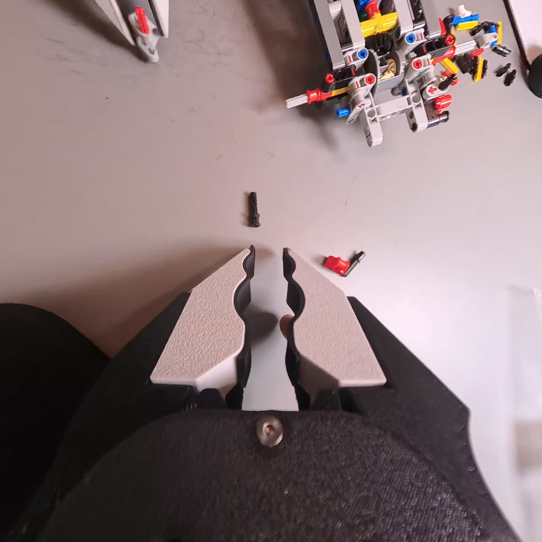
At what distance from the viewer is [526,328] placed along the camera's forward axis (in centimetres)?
20.3

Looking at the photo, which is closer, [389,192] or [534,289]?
[389,192]

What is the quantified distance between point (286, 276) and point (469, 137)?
0.751ft

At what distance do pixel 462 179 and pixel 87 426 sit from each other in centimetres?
28.6

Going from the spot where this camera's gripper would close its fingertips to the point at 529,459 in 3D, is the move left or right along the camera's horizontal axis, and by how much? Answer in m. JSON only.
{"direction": "right", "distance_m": 0.218}

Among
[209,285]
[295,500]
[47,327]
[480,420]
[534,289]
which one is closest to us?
[295,500]

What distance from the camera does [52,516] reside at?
4.1 centimetres

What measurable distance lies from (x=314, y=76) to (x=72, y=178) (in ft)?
0.621

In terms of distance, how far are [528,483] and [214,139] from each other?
14.64 inches

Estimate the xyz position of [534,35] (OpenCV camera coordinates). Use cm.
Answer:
(26.8, -24.0, 23.1)

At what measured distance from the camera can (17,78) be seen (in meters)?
0.138

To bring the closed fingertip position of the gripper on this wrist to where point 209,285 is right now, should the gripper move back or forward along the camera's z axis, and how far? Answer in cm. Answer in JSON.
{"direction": "back", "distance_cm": 5.3}

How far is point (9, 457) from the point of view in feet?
0.352

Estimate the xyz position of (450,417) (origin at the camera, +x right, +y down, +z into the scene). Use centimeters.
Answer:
(4.4, 3.6, 5.6)

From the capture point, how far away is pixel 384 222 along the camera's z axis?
0.599ft

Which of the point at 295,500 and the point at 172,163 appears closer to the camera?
the point at 295,500

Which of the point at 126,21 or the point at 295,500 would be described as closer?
the point at 295,500

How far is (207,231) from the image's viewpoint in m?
0.154

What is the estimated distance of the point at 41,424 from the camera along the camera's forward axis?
0.112 m

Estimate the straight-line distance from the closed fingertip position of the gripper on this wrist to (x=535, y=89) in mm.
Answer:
318

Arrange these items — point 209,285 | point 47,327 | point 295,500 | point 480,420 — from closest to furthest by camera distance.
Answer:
1. point 295,500
2. point 209,285
3. point 47,327
4. point 480,420

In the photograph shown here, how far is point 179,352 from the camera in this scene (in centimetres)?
7.1

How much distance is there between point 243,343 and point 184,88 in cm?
18.1

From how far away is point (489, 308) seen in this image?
0.645ft

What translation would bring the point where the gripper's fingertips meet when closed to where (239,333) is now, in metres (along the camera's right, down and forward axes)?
(-0.011, 0.036, -0.076)

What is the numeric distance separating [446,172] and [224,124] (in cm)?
19.2

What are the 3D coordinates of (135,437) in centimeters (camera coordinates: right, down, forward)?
(-2.9, 3.6, 4.9)
